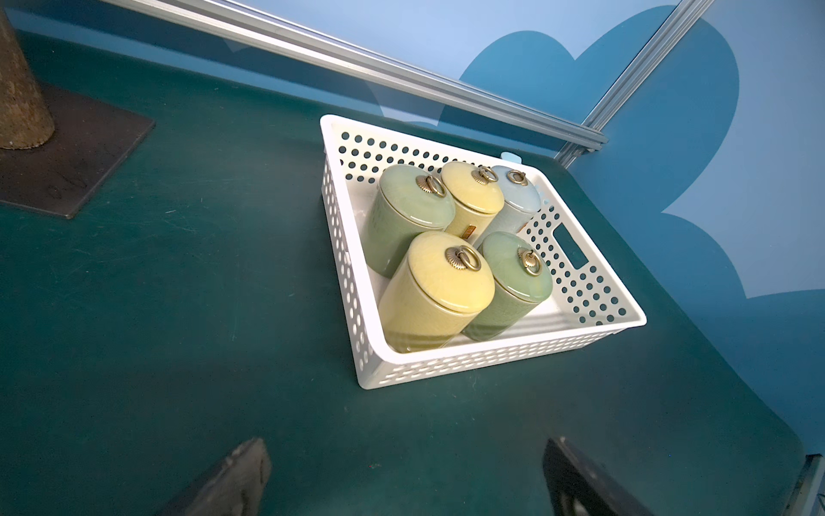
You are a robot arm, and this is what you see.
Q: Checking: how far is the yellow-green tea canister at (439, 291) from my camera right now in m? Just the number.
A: 0.210
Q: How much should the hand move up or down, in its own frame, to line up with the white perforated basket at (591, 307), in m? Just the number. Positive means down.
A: 0.109
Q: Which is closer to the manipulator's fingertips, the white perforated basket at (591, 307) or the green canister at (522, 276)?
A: green canister
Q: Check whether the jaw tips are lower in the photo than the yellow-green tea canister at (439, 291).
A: yes
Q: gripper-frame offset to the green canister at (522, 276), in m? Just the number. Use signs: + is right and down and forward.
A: (0.102, 0.024, 0.165)
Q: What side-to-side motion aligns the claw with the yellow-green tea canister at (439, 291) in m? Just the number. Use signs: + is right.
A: 0.024
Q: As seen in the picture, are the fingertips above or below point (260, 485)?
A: above
